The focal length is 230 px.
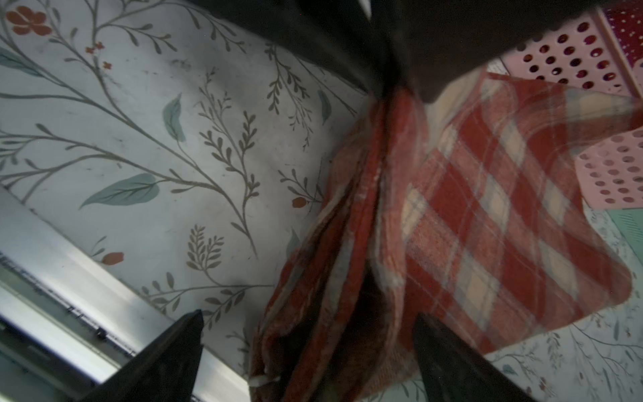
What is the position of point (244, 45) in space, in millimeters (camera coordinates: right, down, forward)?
(-49, -102, 161)

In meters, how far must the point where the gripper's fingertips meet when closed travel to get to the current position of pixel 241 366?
0.07

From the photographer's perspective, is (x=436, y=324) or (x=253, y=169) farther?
(x=253, y=169)

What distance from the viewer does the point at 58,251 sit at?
10.8 centimetres

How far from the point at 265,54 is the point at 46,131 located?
0.13 m

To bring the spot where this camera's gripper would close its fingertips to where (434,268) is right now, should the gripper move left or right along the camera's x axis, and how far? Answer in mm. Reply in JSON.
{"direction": "right", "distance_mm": 99}

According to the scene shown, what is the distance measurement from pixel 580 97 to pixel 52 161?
48.1cm

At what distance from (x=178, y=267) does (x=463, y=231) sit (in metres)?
0.23

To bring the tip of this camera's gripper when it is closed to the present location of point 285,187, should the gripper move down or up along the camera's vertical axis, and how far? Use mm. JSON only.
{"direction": "up", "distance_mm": 57}

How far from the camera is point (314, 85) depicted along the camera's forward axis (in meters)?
0.18

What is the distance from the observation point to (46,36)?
0.12 metres

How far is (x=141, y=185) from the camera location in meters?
0.12

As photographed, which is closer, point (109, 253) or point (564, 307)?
point (109, 253)

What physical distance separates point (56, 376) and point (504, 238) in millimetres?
337

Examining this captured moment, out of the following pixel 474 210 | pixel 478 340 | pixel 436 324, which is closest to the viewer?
pixel 436 324

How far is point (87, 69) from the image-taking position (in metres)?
0.12

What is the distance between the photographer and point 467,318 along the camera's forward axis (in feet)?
0.63

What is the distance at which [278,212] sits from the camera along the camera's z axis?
5.99 inches

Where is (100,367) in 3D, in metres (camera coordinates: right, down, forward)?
(-0.103, 0.076, 0.108)

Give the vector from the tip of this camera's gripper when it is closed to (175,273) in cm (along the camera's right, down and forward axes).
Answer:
(-7.6, -1.2, 2.9)

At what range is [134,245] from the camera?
0.12m

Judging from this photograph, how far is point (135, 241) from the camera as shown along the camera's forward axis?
4.71 inches

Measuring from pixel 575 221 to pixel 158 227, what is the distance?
0.46 m

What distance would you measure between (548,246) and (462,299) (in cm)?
16.2

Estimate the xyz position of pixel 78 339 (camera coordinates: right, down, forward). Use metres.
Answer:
(-0.111, 0.063, 0.106)

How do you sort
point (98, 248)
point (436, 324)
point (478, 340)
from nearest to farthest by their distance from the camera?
point (436, 324) → point (98, 248) → point (478, 340)

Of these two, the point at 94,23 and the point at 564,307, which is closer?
the point at 94,23
